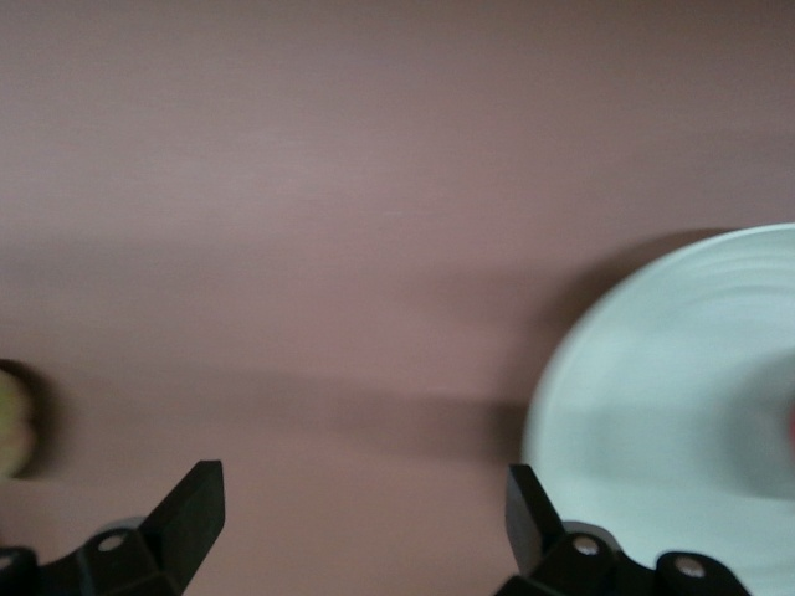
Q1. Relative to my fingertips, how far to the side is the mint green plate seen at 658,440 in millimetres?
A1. right: 148 mm

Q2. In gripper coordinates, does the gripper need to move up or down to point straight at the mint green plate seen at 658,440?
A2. down

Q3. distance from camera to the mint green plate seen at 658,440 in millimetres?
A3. 251 mm

